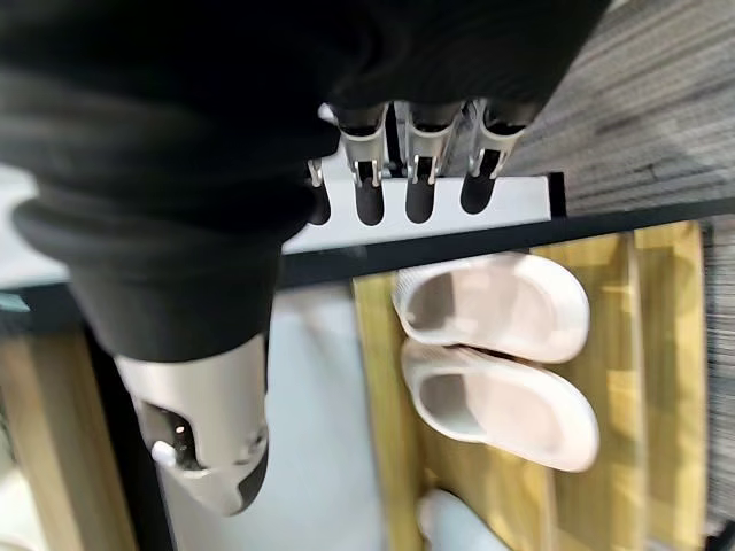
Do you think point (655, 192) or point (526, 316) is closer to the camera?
point (526, 316)

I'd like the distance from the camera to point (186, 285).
around 5.1 centimeters

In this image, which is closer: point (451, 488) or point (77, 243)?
point (77, 243)

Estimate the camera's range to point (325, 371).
around 48.6 centimeters

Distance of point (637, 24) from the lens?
around 54.5 centimeters

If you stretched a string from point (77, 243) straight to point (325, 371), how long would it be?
around 45.5 centimeters

